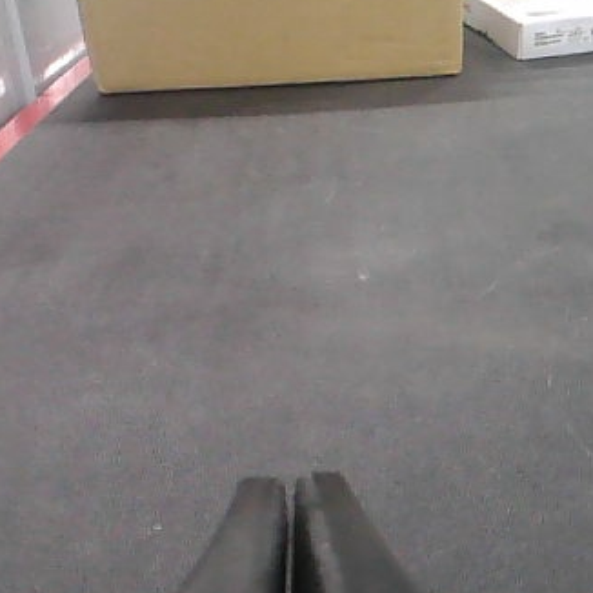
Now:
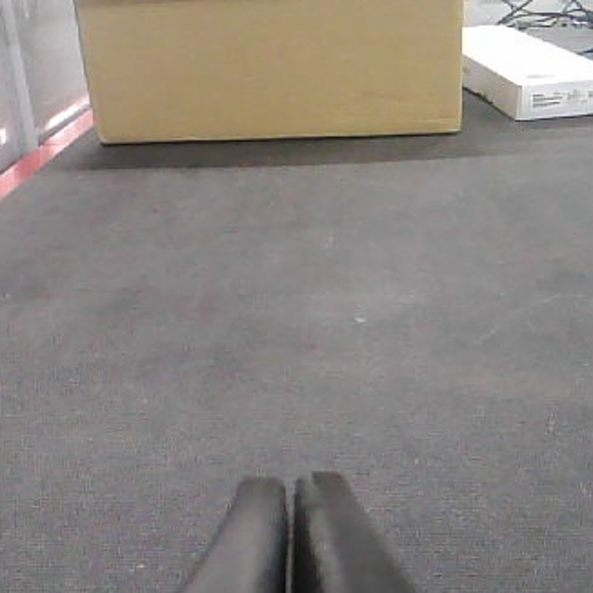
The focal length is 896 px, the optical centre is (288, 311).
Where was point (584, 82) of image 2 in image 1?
[586, 19]
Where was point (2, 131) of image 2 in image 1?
[0, 82]
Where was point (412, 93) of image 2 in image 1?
[411, 35]
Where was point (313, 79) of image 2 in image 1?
[312, 22]
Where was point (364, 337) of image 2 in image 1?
[367, 294]
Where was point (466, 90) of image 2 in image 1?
[467, 27]
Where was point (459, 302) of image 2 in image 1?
[459, 256]
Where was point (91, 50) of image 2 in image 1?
out of view
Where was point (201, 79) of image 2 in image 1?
[198, 25]
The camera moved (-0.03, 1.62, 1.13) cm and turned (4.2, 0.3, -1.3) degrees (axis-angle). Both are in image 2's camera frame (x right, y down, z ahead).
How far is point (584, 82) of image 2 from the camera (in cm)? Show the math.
Same point in image 1: (586, 19)
Lens distortion: small
Corrected for the turn = (586, 19) rotated by (-4.2, -0.3, 1.3) degrees = (580, 97)
Shift in y = 97 - 82 = 15 px
Pixels from centre = 97 - 311 = -214 px
Depth = (focal length * move down - pixels from centre * move ahead) / shift = (896 * 1.62 - (-214) * 1.13) / 15 = (1451.52 - (-241.82)) / 15 = 1693.34 / 15 = 112.9 cm
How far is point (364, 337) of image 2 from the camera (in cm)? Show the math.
Same point in image 1: (367, 294)
Lens distortion: small
Corrected for the turn = (367, 294) rotated by (-4.2, -0.3, 1.3) degrees = (362, 361)
Shift in y = 361 - 337 = 24 px
Pixels from centre = 361 - 311 = 50 px
Depth = (focal length * move down - pixels from centre * move ahead) / shift = (896 * 1.62 - 50 * 1.13) / 24 = (1451.52 - 56.5) / 24 = 1395.02 / 24 = 58.1 cm
